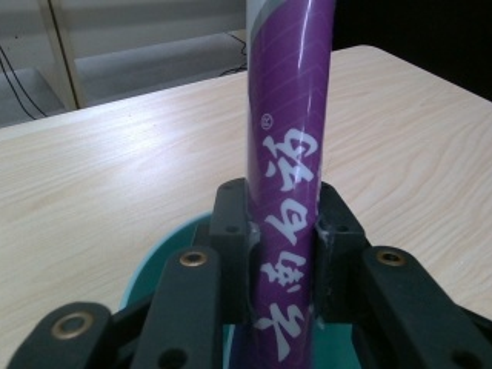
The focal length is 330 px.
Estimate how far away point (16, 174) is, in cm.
26.3
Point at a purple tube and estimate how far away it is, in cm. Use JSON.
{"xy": [289, 23], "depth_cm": 7.4}
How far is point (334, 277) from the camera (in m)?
0.079
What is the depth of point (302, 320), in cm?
8.4
